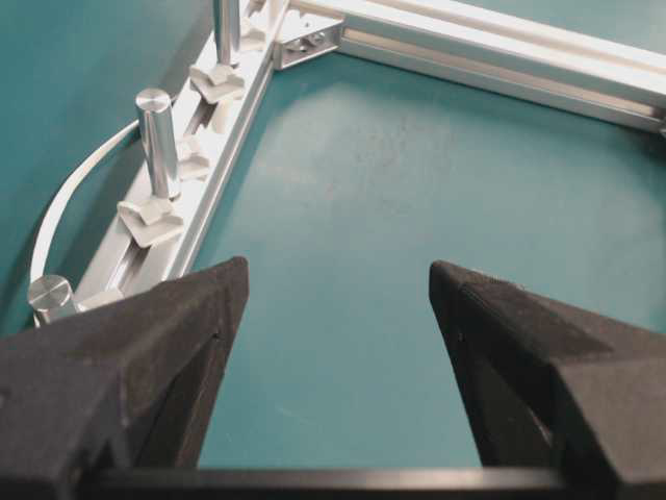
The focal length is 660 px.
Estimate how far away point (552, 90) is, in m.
0.365
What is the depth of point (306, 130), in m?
0.343
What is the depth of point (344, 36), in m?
0.370
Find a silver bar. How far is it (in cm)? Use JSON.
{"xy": [153, 101], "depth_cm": 23.2}
